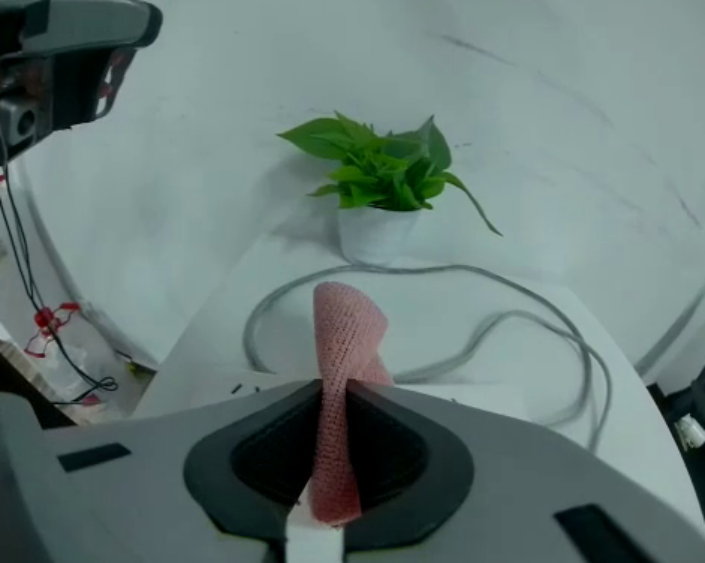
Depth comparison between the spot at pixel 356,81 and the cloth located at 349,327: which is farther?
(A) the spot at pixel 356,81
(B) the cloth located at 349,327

A

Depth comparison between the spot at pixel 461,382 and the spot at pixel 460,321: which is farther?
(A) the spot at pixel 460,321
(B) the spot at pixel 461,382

A

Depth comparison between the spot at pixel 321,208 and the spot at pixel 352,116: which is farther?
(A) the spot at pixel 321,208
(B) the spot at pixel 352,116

A

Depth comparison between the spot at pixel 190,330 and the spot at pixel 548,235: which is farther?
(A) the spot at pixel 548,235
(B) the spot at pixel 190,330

A

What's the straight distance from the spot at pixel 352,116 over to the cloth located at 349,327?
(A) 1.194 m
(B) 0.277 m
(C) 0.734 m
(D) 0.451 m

B

